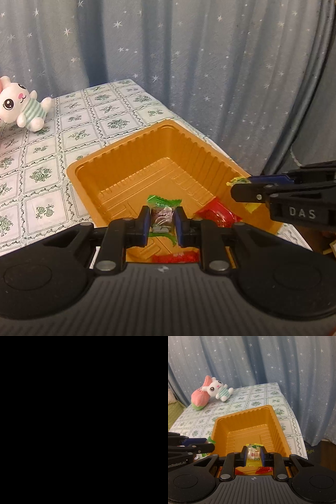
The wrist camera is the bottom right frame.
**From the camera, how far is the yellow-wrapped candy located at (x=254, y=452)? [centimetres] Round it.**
12 centimetres

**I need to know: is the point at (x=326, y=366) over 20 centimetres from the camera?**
yes

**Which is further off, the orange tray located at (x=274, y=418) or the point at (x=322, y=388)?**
the point at (x=322, y=388)

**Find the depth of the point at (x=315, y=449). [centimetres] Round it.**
92 centimetres

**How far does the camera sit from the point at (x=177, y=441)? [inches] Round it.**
6 inches

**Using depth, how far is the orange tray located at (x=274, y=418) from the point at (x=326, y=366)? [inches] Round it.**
22 inches

